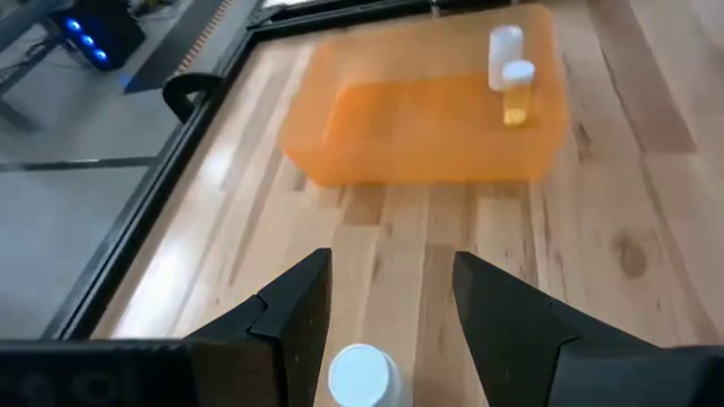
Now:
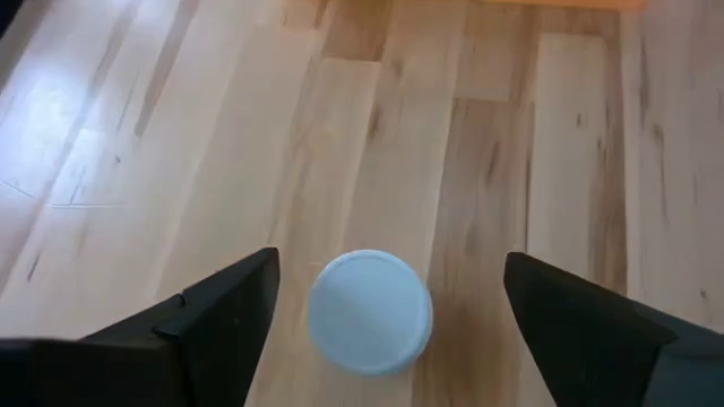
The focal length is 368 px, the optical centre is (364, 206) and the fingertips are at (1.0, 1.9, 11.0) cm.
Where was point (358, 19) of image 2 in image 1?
[365, 199]
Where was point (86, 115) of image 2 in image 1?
[199, 275]
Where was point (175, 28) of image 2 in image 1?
[252, 214]
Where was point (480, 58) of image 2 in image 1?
[441, 217]
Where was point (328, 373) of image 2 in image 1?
out of view
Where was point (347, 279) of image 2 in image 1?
[348, 361]
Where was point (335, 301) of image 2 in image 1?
[342, 373]
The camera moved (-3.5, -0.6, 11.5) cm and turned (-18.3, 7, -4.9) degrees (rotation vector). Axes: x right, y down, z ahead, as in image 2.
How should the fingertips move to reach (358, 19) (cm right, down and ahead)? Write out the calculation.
Match in image 1: (365, 199)
Lens distortion: small
Without the rotation = (365, 199) rotated by (18.3, -7, 4.9) degrees = (324, 74)
Shift in y = 74 - 19 = 55 px
Pixels from centre = 74 - 206 = -132 px
Depth = (focal length * move down - pixels from centre * move ahead) / shift = (368 * (-0.6) - (-132) * 11.5) / 55 = (-220.8 - (-1518)) / 55 = 1297.2 / 55 = 23.6 cm
Right of the camera = (x - centre x) * depth / focal length = (358 - 364) * 23.6 / 368 = -0.4 cm
Down from the camera = (y - centre y) * depth / focal length = (19 - 206) * 23.6 / 368 = -12.0 cm
From the fingertips = (right, down, depth) - fingertips = (-0.4, -12.0, 23.6) - (1.0, 1.9, 11.0) = (-1.4, -13.9, 12.6) cm
Is that point where the fingertips would close? no
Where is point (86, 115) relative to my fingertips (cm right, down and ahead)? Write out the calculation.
Match in image 1: (199, 275)
Lens distortion: small
Without the rotation = (199, 275) rotated by (18.3, -7, 4.9) degrees = (141, 140)
Shift in x = 141 - 86 = 55 px
Pixels from centre = 141 - 364 = -223 px
Depth = (focal length * move right - pixels from centre * move ahead) / shift = (368 * (-3.5) - (-223) * 11.5) / 55 = (-1288 - (-2564.5)) / 55 = 1276.5 / 55 = 23.2 cm
Right of the camera: about -17.8 cm
Down from the camera: about -5.8 cm
From the fingertips = (right, down, depth) - fingertips = (-17.8, -5.8, 23.2) - (1.0, 1.9, 11.0) = (-18.8, -7.7, 12.2) cm
Is that point where the fingertips would close? no
